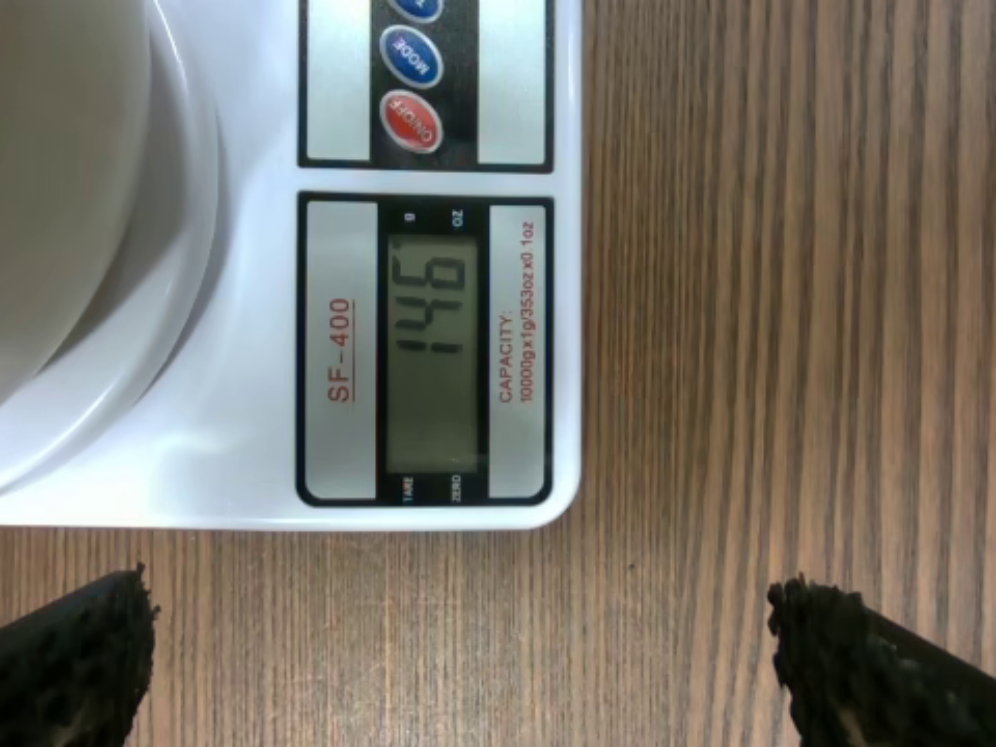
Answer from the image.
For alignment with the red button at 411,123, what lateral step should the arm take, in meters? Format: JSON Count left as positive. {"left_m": 0.015}
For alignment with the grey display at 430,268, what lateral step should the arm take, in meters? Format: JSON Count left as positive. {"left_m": 0.011}
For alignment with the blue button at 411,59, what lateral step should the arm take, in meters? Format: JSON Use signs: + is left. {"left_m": 0.015}
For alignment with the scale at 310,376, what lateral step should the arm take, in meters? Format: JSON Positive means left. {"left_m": 0.036}
